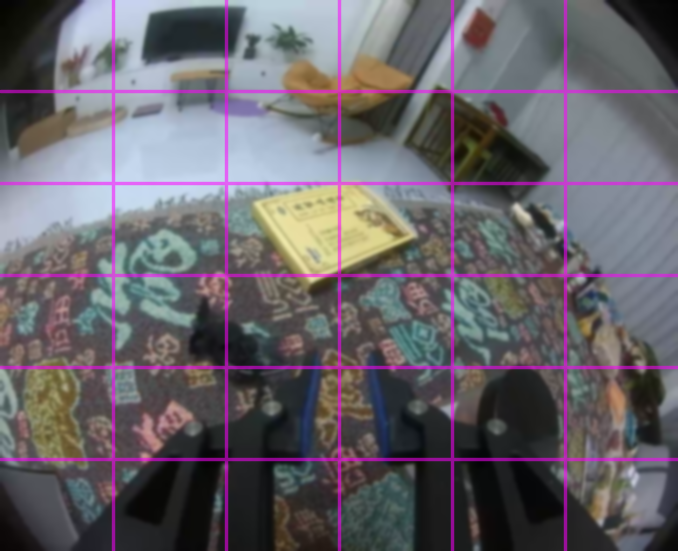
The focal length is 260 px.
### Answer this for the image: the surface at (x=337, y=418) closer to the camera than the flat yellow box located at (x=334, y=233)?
Yes.

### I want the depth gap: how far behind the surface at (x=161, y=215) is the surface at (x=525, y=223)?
Around 49.4 centimetres deeper.

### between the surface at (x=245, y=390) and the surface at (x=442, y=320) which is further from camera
The surface at (x=442, y=320) is farther.

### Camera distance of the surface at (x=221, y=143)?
The surface at (x=221, y=143) sits about 125.3 centimetres away.

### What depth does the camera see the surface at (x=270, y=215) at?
I'd estimate 29.8 centimetres.

